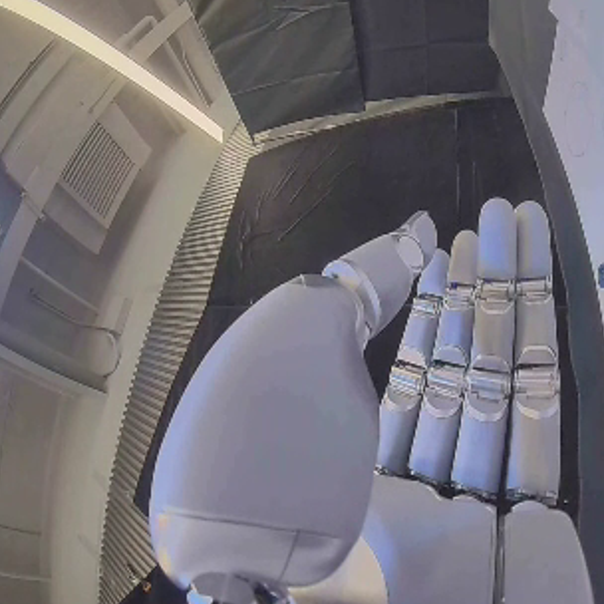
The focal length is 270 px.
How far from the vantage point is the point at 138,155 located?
175.7cm

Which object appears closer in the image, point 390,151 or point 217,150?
point 390,151

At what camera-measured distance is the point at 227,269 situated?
3.857ft

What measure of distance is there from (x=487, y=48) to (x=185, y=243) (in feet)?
5.428

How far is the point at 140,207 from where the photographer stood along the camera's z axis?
1944 millimetres

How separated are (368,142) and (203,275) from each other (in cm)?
88.3

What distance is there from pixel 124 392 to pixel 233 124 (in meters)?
1.692

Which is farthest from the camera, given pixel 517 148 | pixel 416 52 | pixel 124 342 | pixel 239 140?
pixel 239 140

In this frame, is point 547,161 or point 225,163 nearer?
point 547,161

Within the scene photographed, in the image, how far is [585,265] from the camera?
0.156 meters

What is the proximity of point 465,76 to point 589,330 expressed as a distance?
115.0 centimetres

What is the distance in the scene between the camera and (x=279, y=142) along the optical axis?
1.451 m

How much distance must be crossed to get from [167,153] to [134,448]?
199.7 centimetres

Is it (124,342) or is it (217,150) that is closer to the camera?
(124,342)

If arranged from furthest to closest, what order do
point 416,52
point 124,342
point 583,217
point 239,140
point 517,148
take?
point 239,140 → point 124,342 → point 416,52 → point 517,148 → point 583,217

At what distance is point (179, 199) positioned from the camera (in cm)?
175.9

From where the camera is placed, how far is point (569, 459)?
0.335 meters

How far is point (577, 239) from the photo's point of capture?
168mm

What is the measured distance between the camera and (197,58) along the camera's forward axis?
84.30 inches

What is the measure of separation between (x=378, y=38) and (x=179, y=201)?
1454mm

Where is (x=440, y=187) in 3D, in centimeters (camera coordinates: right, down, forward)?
(43.6, -30.6, 76.8)

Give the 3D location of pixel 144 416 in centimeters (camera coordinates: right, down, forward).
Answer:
(-70.7, 38.4, 105.7)

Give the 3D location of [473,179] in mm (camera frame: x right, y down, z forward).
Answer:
(531, -323, 707)
